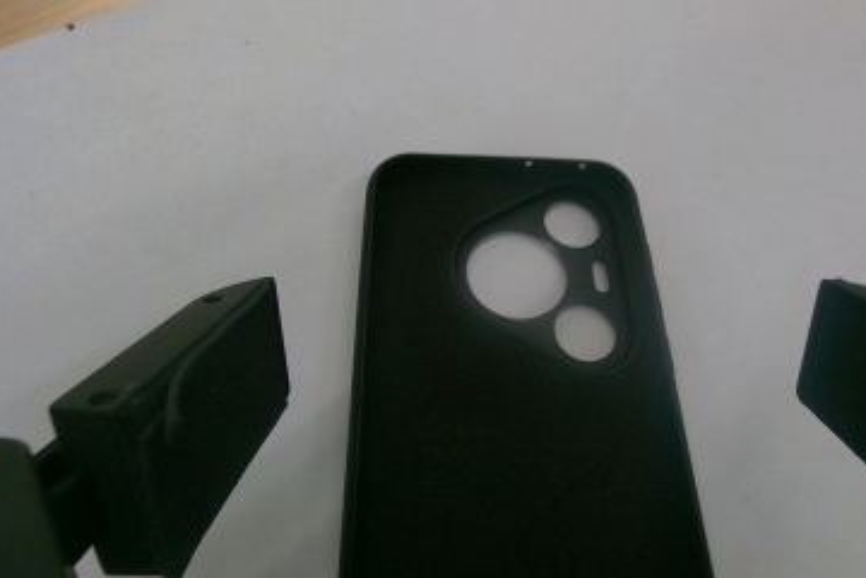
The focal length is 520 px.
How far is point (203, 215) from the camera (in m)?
0.151
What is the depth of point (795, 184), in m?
0.186
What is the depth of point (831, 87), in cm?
21.5
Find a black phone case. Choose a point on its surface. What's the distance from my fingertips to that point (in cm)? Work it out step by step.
Where the fingertips would meet: pixel (532, 298), depth ≈ 11.2 cm
Black phone case: pixel (518, 466), depth ≈ 12.7 cm
Ahead = object depth - fingertip depth = 12.7 - 11.2 = 1.5 cm
Right of the fingertips ≈ -0.2 cm
Down from the fingertips ≈ 4.1 cm
Distance = sqrt(ahead^2 + right^2 + down^2) = sqrt(1.5^2 + (-0.2)^2 + 4.1^2) = 4.4 cm
